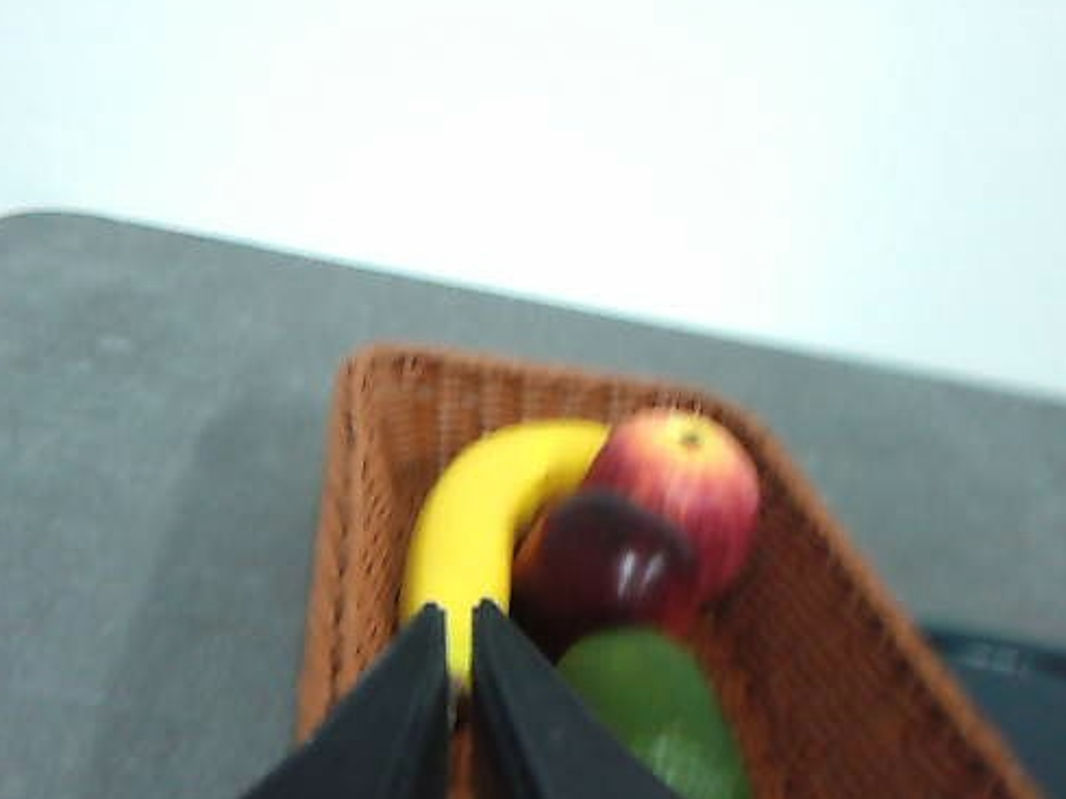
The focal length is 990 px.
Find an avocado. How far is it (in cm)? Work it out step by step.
Pixel: (666, 715)
Opposite edges: (594, 635), (752, 794)
Apparent size = sqrt((752 - 594)^2 + (794 - 635)^2) = 224 px
True size: about 5.9 cm
Distance = focal length * true size / apparent size = 990 * 5.9 / 224 = 26.1 cm
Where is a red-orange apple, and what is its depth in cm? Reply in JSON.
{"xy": [684, 486], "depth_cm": 36.3}
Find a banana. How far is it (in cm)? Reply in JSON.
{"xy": [477, 510], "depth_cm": 35.7}
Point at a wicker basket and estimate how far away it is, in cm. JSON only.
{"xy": [879, 697], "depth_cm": 31.1}
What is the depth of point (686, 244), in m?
0.736
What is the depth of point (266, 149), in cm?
69.7
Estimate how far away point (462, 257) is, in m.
0.737
